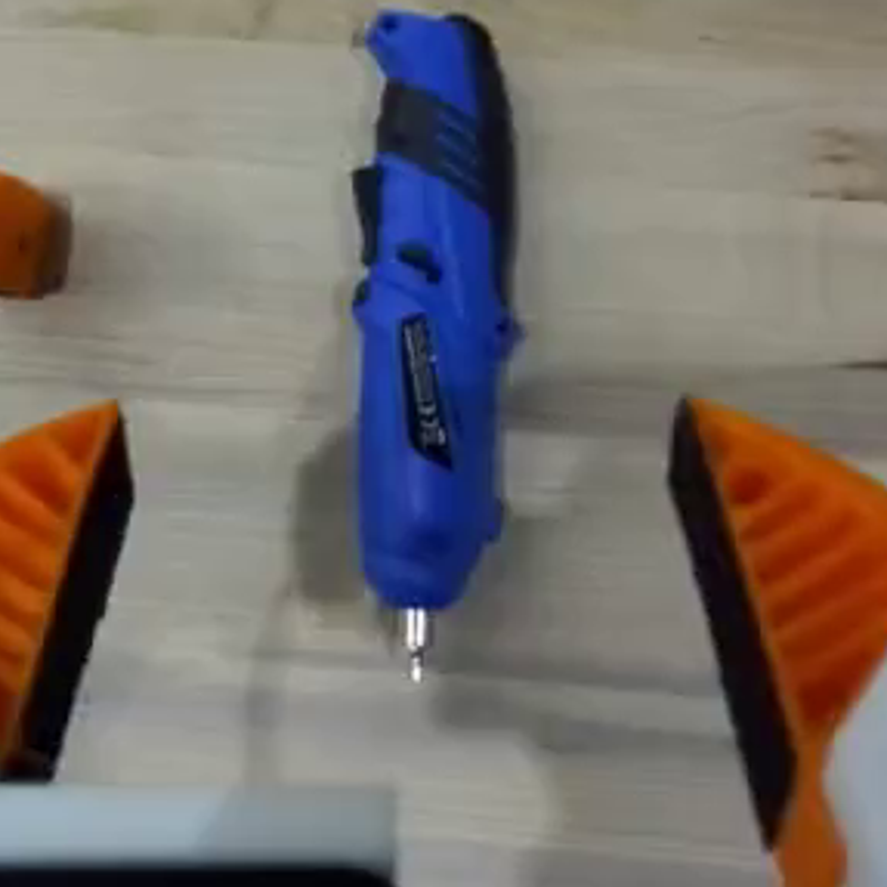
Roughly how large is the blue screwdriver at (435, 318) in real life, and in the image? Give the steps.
Physical span ~ 20.0 cm
Edge pixels: (430, 16), (440, 609)
Span in pixels = sqrt((440 - 430)**2 + (609 - 16)**2) = 593 px
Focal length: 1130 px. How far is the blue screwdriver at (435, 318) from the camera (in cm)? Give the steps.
Depth = focal length * physical span / span in pixels = 1130 * 20.0 / 593 = 38.1 cm
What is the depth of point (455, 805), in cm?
40.0
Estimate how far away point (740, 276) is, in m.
0.409
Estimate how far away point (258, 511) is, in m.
0.411
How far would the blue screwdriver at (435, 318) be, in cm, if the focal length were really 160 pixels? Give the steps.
Depth = focal length * physical span / span in pixels = 160 * 20.0 / 593 = 5.4 cm
